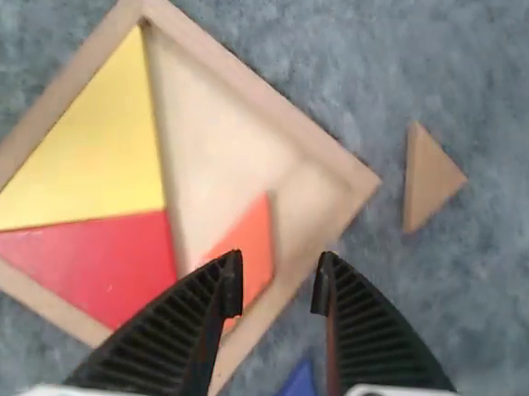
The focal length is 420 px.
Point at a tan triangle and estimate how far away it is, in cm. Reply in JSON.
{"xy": [428, 175], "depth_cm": 17.7}
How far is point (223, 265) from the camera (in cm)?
12.1
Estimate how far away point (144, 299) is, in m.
0.162
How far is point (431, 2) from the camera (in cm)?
18.0
